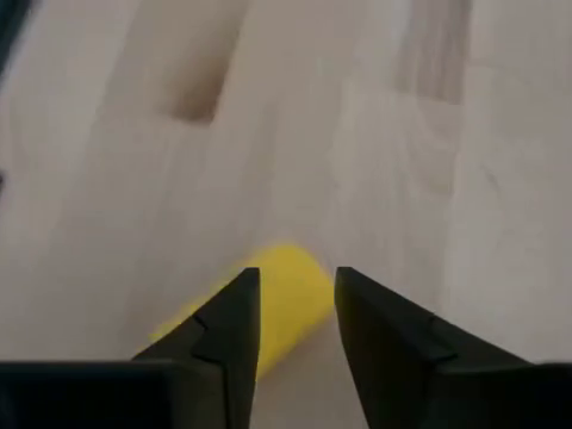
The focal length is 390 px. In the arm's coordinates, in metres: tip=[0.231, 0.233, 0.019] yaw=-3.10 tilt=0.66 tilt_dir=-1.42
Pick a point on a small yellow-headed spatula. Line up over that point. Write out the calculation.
Small yellow-headed spatula: pixel (281, 297)
Where the gripper would land: (296, 291)
Error right in the picture ~ -0.005 m
Error up in the picture ~ -0.002 m
Picture right, in the arm's axes = (cos(yaw), sin(yaw)) = (cos(-3.10), sin(-3.10)) = (-0.999, -0.042)
Picture up, in the arm's axes = (-sin(yaw), cos(yaw)) = (0.042, -0.999)
Move = error right * picture right + error up * picture up = -0.005 * (-0.999, -0.042) + (-0.002) * (0.042, -0.999) = (0.005, 0.002) m
New position = tip + move = (0.231, 0.233) + (0.005, 0.002) = (0.236, 0.235) m
Distance to move = sqrt(0.005**2 + 0.002**2) = 0.005 m
Lined up before moving (within 0.02 m)? 0.005 < 0.02, so yes
